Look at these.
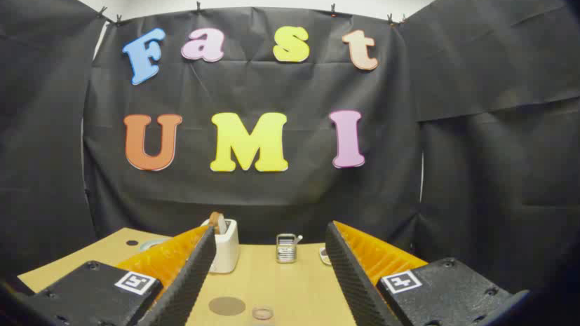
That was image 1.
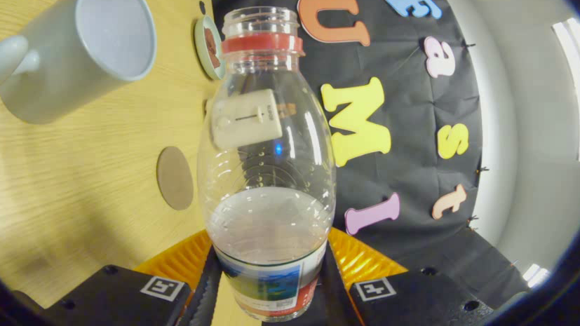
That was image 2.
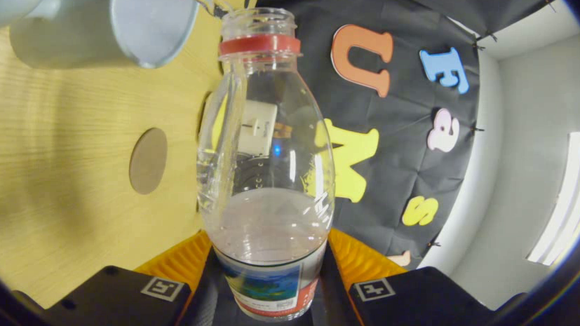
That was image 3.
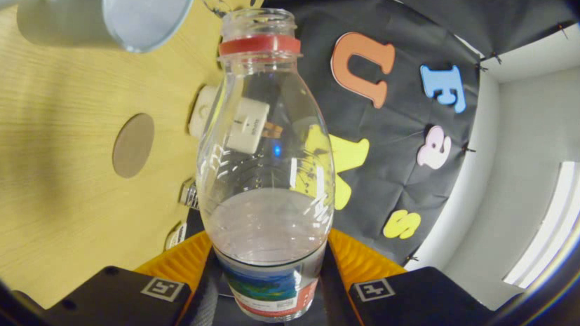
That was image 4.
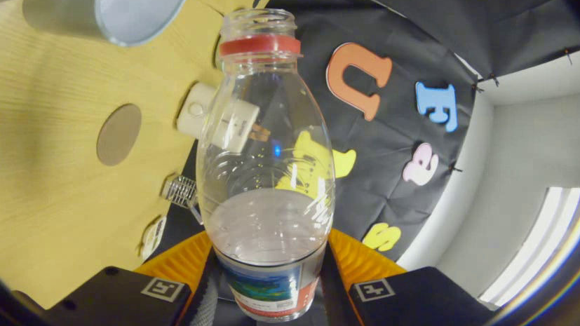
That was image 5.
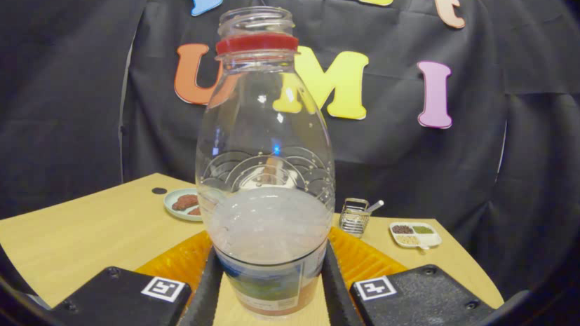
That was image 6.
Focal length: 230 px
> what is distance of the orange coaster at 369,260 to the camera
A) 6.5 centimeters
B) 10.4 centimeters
B)
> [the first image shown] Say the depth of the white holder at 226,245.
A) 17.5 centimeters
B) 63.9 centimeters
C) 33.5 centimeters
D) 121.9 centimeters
B)
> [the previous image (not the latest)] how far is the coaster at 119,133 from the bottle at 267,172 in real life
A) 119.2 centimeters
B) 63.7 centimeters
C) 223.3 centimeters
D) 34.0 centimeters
D)
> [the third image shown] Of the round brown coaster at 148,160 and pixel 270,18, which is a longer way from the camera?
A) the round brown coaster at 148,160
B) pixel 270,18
A)
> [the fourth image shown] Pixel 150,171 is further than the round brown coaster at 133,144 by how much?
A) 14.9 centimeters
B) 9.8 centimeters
B)
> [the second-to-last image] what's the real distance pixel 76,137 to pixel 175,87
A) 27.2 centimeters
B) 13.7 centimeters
A)
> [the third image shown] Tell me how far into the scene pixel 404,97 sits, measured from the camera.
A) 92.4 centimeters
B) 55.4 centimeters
A)
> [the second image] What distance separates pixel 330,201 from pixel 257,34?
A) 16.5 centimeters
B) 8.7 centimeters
B)
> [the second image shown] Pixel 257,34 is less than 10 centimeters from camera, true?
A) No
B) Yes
B)
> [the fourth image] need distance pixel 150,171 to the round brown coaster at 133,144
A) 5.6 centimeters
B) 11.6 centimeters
B)
